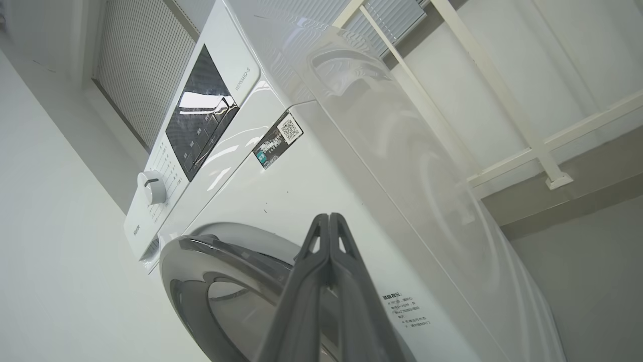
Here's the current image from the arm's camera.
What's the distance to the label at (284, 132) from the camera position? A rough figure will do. 0.22 meters
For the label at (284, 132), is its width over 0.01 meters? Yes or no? yes
